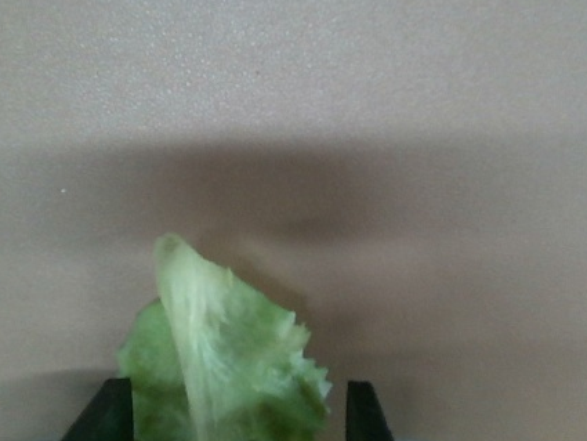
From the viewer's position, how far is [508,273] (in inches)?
6.42

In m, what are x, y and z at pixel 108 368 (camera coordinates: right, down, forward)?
(-0.057, 0.045, 0.163)

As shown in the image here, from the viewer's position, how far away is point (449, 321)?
0.542 feet

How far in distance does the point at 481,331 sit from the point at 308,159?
75 millimetres

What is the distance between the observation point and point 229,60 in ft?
0.48

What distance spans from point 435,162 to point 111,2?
0.332 feet

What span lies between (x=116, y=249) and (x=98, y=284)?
0.040 feet

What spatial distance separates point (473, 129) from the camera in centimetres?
15.4

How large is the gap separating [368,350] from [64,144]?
10.9cm

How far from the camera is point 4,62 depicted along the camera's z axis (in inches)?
5.69

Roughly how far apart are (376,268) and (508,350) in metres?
0.05

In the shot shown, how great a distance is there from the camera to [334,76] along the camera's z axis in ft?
0.49

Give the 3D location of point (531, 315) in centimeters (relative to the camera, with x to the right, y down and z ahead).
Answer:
(7.3, 2.9, 16.6)

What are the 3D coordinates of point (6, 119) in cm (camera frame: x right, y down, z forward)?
(-8.1, -2.9, 14.7)

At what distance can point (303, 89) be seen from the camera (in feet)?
0.49

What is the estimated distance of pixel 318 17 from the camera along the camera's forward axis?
0.15m

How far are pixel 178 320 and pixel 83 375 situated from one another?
44mm

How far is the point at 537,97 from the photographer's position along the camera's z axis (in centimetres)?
15.4
